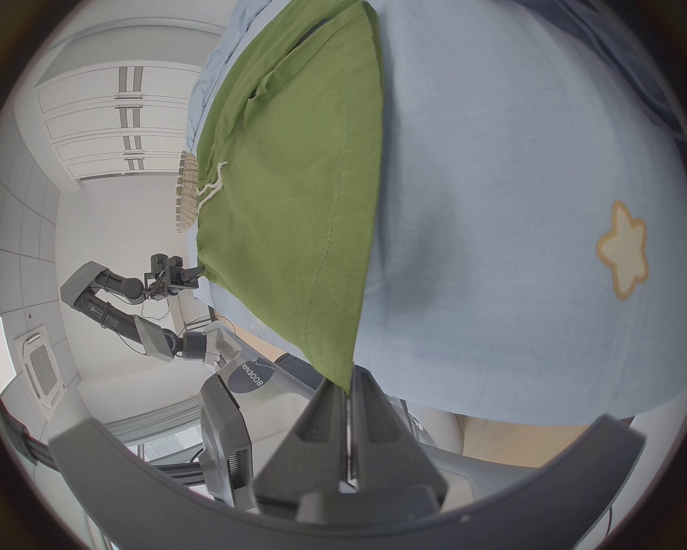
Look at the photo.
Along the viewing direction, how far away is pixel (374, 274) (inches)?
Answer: 4.3 inches.
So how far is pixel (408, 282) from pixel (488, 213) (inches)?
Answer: 2.0 inches.
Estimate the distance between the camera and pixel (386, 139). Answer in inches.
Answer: 3.5 inches.
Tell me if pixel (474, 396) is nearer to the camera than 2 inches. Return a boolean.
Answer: False
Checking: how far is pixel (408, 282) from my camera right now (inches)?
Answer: 3.7 inches.
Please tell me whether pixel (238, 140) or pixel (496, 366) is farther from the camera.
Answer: Pixel (238, 140).
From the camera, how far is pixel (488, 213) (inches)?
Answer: 2.5 inches.
